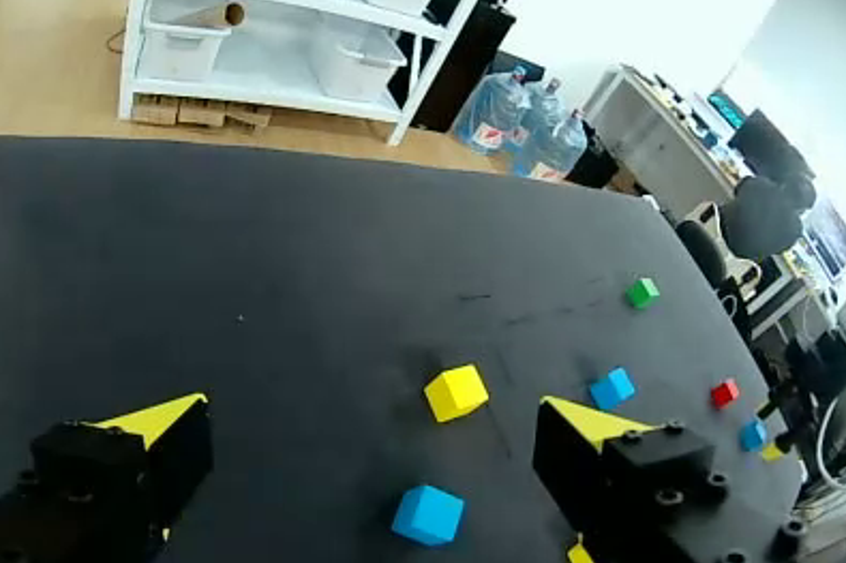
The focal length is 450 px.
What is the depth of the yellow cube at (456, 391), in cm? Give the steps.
Actual size ≈ 3.9 cm
Endpoints: (432, 404), (480, 380)
Apparent size = √((480 − 432)² + (404 − 380)²) = 54 px
Depth = focal length × actual size / apparent size = 450 × 3.9 / 54 = 32.5 cm
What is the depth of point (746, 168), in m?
2.004
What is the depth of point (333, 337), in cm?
32.3
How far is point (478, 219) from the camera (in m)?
0.503
